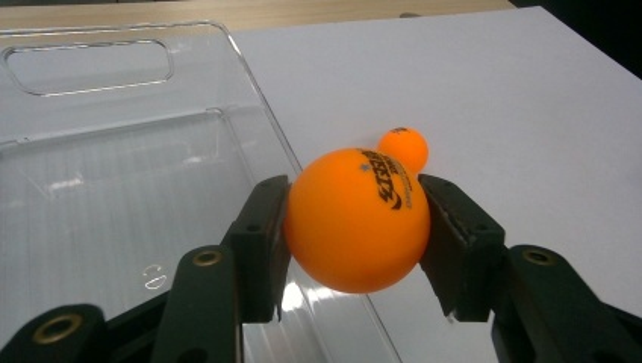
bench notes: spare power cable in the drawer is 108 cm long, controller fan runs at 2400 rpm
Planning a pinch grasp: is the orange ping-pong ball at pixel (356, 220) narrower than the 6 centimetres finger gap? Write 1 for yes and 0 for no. 1
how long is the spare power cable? The spare power cable is 108 cm long.
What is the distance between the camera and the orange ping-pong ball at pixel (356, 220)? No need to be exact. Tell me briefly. 7 centimetres, roughly.
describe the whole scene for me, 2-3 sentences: A black two-finger gripper is holding an orange ball with dark printing on it. A second orange ball sits behind it on a white surface, and a clear plastic bin with a handle cutout is on the left. There's a strip of light wood along the top edge.
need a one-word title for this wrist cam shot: Grasp
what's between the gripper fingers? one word Ball
